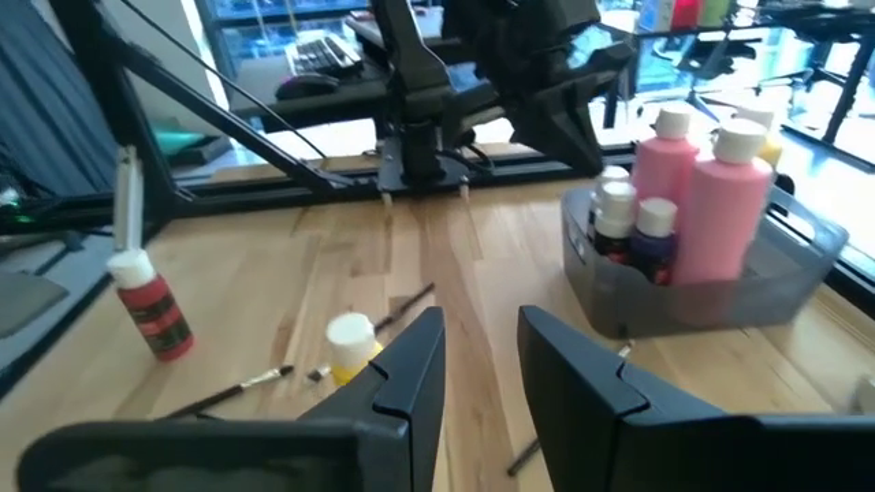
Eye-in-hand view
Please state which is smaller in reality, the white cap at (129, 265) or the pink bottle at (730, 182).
the white cap
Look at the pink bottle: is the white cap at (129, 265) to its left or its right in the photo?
left
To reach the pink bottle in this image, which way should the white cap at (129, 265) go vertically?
up
